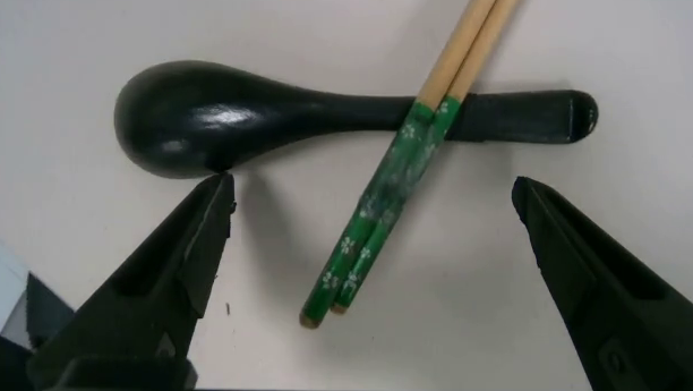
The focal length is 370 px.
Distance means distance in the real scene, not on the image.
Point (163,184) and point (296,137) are 5 centimetres apart.
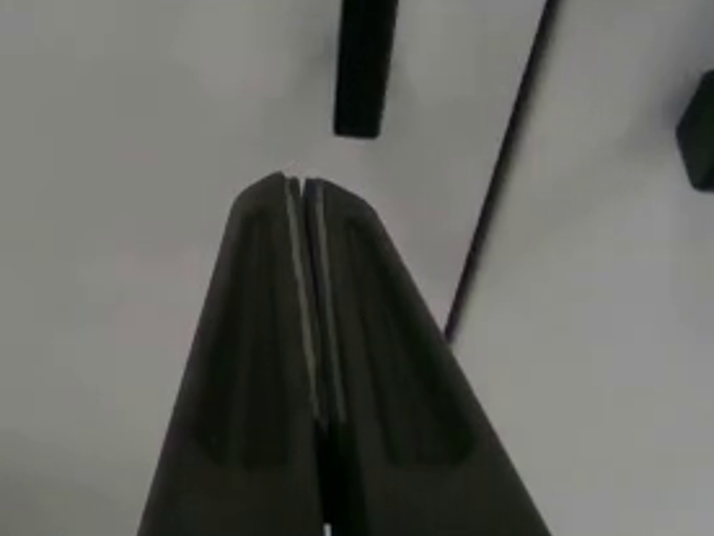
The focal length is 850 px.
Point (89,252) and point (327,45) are 11 centimetres apart.
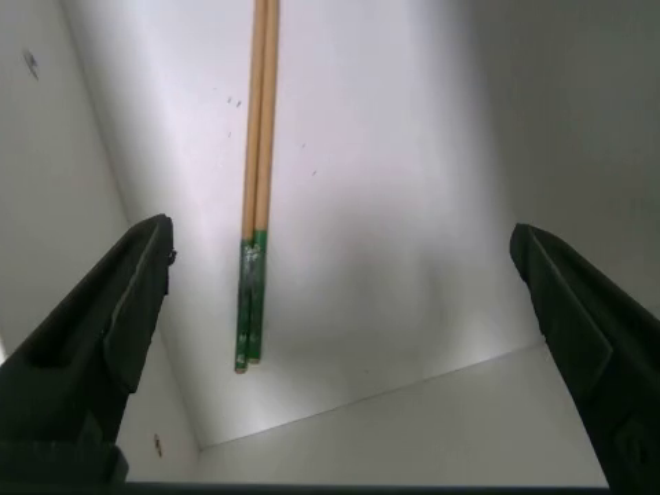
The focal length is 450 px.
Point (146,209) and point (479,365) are 21 centimetres apart.
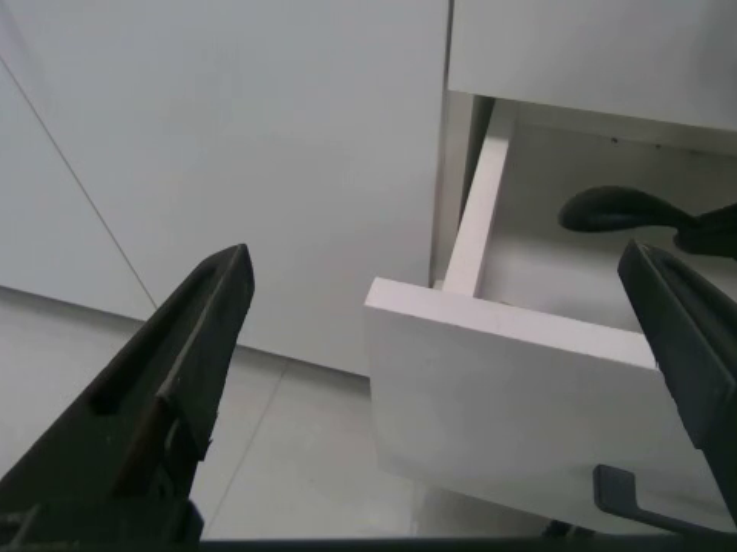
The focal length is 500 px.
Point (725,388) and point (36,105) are 51 centimetres apart.
